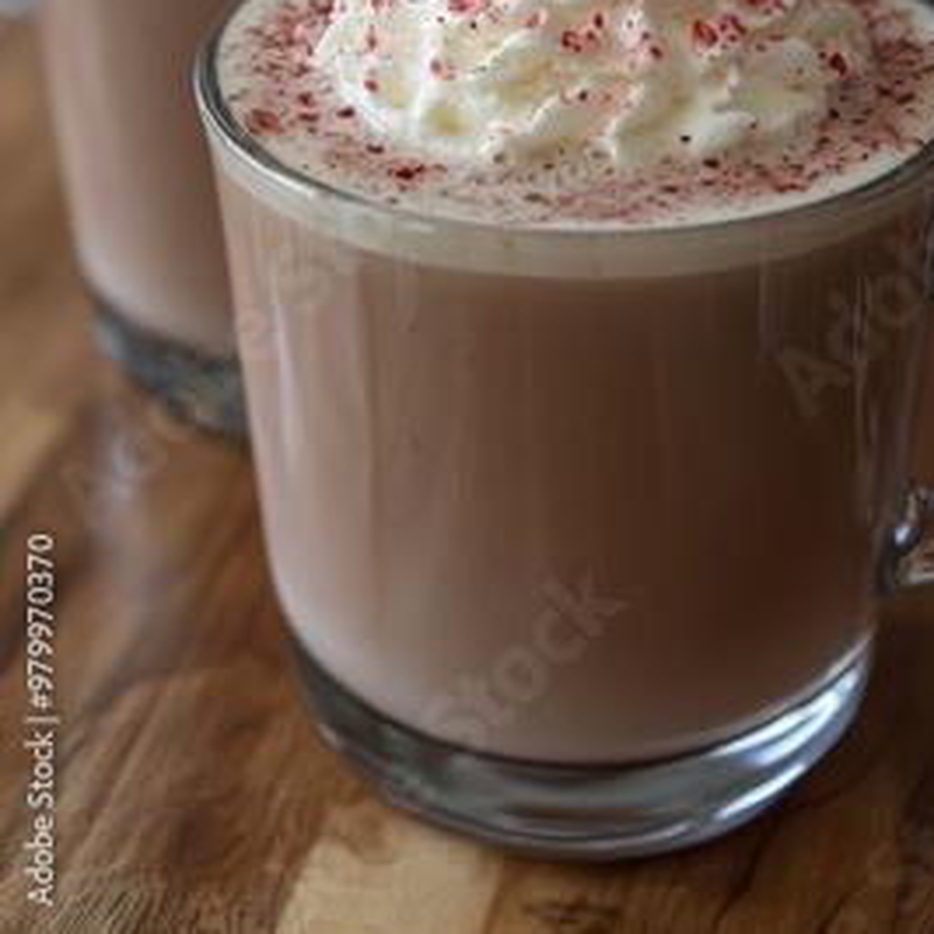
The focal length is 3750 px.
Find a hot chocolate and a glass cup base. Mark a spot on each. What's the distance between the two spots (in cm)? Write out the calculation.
Hot chocolate: at (575, 306), depth ≈ 42.2 cm
Glass cup base: at (585, 792), depth ≈ 45.7 cm
Offset across the image ≈ 6.2 cm
Depth offset = 45.7 - 42.2 = 3.5 cm
Straight-line distance = sqrt(offset across the image^2 + depth offset^2) = sqrt(6.2^2 + 3.5^2) = 7.1 cm
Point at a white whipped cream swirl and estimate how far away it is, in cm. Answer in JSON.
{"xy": [589, 22], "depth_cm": 44.4}
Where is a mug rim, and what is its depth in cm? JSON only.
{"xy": [585, 229], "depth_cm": 41.9}
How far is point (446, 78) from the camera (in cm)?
43.9
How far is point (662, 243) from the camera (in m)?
0.419
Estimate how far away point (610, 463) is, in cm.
43.3
